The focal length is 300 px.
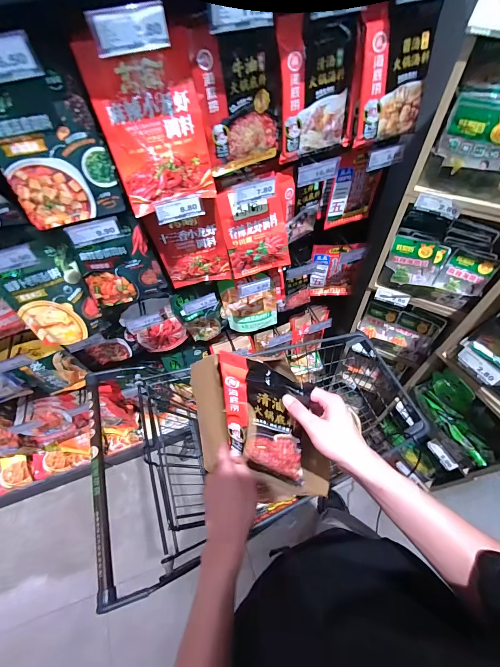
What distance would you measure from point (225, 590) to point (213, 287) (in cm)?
79.9

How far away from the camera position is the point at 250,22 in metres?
0.449

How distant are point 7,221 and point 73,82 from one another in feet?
0.984

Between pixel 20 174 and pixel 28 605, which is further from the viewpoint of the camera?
pixel 28 605

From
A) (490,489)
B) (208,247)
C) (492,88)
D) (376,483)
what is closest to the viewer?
(376,483)

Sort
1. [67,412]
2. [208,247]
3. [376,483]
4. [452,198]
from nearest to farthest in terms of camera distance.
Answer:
[376,483] < [452,198] < [208,247] < [67,412]

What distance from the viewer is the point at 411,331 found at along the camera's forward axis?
103.7 centimetres

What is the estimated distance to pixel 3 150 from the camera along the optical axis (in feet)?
1.601

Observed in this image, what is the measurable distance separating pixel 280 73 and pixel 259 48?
5.6 centimetres

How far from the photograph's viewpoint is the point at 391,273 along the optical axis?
82.7 cm

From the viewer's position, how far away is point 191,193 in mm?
629

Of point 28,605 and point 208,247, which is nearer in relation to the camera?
point 208,247

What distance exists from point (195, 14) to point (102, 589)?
1039 mm

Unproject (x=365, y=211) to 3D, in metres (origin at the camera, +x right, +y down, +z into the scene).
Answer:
(0.351, -0.371, 0.923)

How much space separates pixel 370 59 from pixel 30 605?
2153 mm

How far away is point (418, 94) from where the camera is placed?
0.613 meters

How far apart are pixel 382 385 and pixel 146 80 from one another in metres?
1.032

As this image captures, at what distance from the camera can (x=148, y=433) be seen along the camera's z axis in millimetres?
1353

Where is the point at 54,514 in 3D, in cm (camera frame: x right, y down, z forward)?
(-96.4, 89.0, 149.3)

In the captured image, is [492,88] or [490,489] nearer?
[492,88]

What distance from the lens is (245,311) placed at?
3.626 feet

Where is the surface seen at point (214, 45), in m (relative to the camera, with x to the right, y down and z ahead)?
(-0.058, -0.469, 0.493)

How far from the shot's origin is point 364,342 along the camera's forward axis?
0.952 meters
